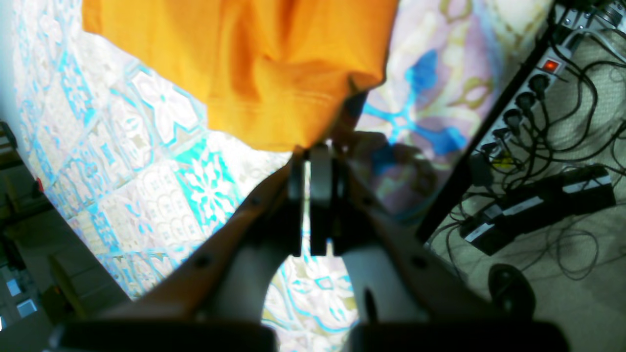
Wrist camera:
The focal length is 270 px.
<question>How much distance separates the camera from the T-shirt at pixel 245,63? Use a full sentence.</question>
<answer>Looking through the camera, the T-shirt at pixel 245,63 is about 141 millimeters away.</answer>
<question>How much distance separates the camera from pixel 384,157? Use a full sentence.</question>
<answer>Looking through the camera, pixel 384,157 is about 131 millimeters away.</answer>
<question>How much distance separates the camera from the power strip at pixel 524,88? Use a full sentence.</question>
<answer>Looking through the camera, the power strip at pixel 524,88 is about 609 millimeters away.</answer>
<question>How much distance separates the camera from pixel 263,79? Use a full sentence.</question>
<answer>Looking through the camera, pixel 263,79 is about 135 millimeters away.</answer>
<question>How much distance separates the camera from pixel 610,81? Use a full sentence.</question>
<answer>Looking through the camera, pixel 610,81 is about 566 millimeters away.</answer>
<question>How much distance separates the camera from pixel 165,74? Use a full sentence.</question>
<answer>Looking through the camera, pixel 165,74 is about 209 millimeters away.</answer>
